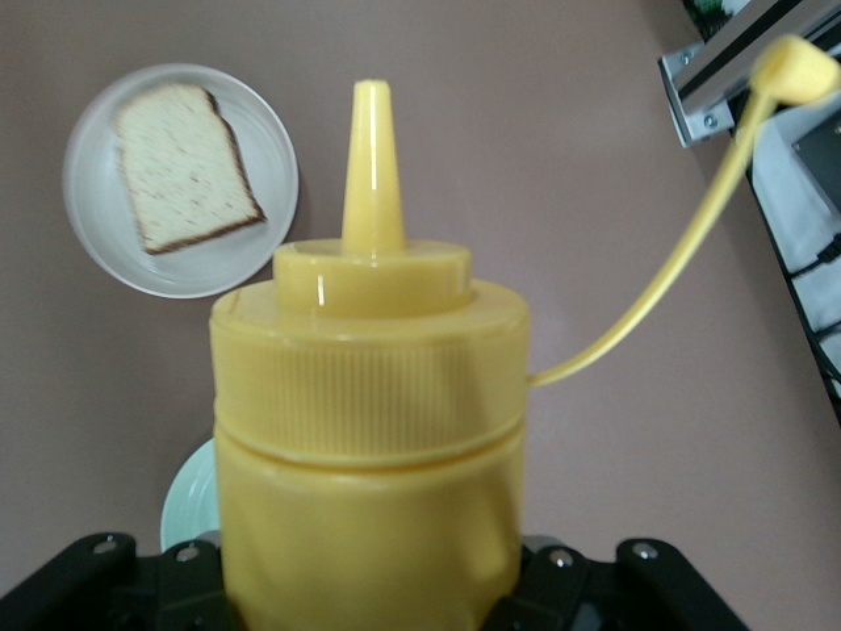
**Question:** Quick check: the bread wider than 1.9 inches?
**Answer:** Yes.

**Question:** When you look at this picture and think about how far things are from the camera, which would you say is nearer, the bottle at x=369, y=367 or the bread?
**Answer:** The bottle is in front.

